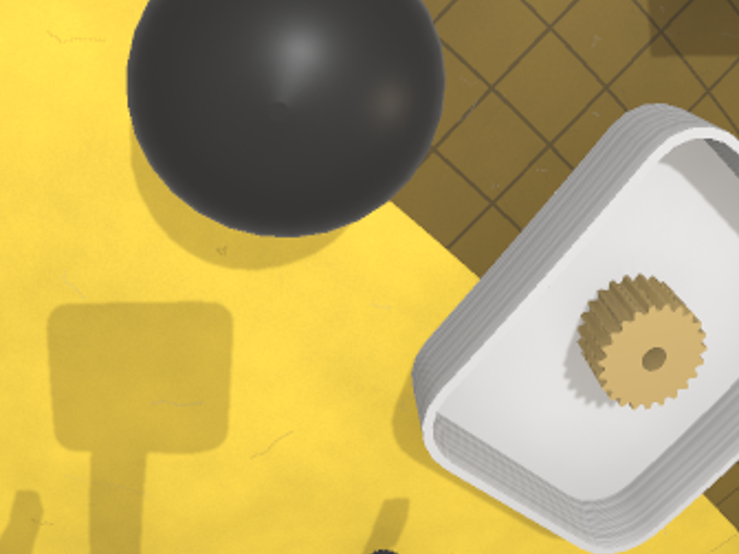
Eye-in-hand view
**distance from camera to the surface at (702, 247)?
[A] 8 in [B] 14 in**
A

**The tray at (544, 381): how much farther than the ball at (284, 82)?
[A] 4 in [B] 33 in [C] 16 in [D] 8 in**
A

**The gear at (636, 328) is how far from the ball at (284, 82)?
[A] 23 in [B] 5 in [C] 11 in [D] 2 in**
B

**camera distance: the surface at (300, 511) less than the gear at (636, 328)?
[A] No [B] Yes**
A

